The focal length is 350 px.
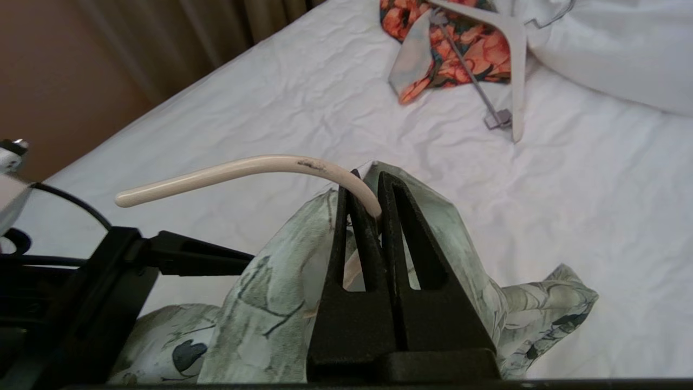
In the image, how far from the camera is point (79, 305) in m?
0.168

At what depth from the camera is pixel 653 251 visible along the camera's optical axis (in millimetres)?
530

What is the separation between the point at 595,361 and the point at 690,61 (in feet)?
1.731

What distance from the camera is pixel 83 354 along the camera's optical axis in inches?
6.65

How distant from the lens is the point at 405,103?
75.3 cm

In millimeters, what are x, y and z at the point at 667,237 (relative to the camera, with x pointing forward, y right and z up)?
(538, 507, -68)

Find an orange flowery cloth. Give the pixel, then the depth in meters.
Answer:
(463, 46), 0.784 meters

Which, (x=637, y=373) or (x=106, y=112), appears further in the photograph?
(x=106, y=112)

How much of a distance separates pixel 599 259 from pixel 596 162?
7.66 inches

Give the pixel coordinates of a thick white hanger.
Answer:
(517, 70)

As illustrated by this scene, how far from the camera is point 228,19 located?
1588mm

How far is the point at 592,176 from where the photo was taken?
23.97 inches

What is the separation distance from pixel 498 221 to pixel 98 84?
1.597 m

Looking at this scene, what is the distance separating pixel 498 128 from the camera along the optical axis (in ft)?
2.275

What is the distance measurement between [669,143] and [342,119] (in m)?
0.615

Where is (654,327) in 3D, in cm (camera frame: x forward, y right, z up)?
(47.2, 42.7, -18.4)

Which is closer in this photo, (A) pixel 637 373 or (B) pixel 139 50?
(A) pixel 637 373

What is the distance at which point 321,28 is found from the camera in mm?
903

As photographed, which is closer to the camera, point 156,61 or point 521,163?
point 521,163
